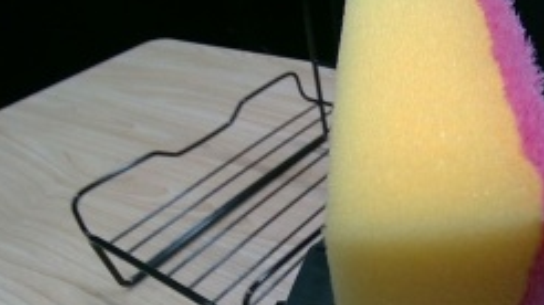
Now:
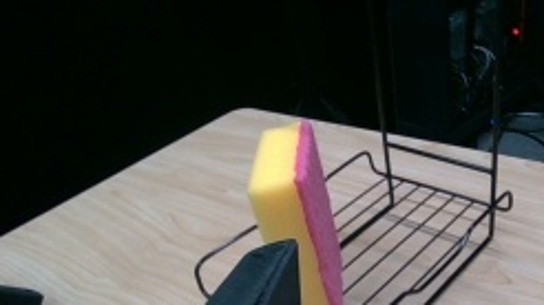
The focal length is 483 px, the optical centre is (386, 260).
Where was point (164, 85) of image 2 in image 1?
[75, 18]
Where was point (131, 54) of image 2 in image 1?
out of view
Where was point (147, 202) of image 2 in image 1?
[37, 139]
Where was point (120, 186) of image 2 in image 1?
[6, 123]
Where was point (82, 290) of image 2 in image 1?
out of view
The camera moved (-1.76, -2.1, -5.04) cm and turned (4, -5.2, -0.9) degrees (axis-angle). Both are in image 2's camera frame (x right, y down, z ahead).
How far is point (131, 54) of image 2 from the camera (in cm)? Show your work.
Match in image 1: out of view, so can't triangulate
Depth: about 93.0 cm
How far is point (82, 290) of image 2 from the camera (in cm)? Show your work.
Match in image 1: out of view, so can't triangulate
Depth: about 42.5 cm
